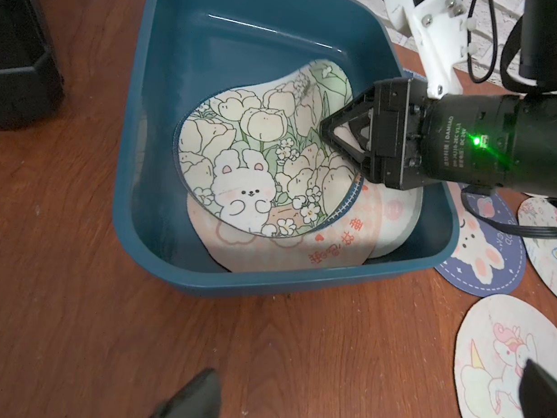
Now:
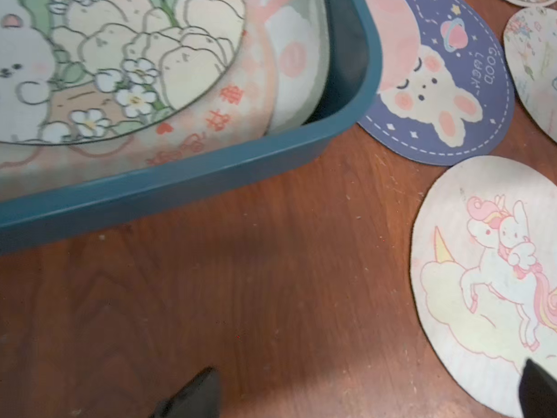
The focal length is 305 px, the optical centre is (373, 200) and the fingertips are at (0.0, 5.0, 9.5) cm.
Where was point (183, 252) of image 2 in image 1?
[316, 318]
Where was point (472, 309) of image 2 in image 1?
[497, 410]
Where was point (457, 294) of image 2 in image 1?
[486, 396]
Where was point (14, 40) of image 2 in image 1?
[258, 176]
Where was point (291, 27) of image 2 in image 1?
[395, 191]
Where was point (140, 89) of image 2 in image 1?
[312, 205]
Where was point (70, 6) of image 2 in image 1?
[286, 161]
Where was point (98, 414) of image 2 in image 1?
out of view
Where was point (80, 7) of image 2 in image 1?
[290, 161]
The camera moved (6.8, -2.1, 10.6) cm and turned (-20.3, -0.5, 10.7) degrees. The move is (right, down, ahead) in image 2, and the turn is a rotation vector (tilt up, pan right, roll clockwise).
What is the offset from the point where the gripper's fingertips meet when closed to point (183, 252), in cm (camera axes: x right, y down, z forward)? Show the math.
Same point in image 1: (316, 318)
Lens distortion: small
With the camera's turn undone = (316, 318) rotated by (20.3, 0.5, -10.7) degrees = (334, 213)
Disparity in x = 334 - 183 = 151 px
Pixels from centre = 334 - 373 = -39 px
Depth = (focal length * move right - pixels from centre * move ahead) / disparity = (305 * 6.8 - (-39) * 10.6) / 151 = (2074 - (-413.4)) / 151 = 2487.4 / 151 = 16.5 cm
Right of the camera: about -10.3 cm
Down from the camera: about 2.6 cm
Offset = (right, down, depth) - fingertips = (-10.3, 2.6, 16.5) - (0.0, 5.0, 9.5) = (-10.3, -2.4, 7.0) cm
Is that point where the fingertips would close? no
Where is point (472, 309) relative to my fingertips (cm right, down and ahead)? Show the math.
Same point in image 1: (497, 410)
Lens distortion: small, but non-square pixels can throw off triangulation
Depth by eye: about 20.7 cm
Right of the camera: about 6.8 cm
Down from the camera: about 6.9 cm
Offset = (right, down, depth) - fingertips = (6.8, 6.9, 20.7) - (0.0, 5.0, 9.5) = (6.8, 1.9, 11.2) cm
Is that point where the fingertips would close? no
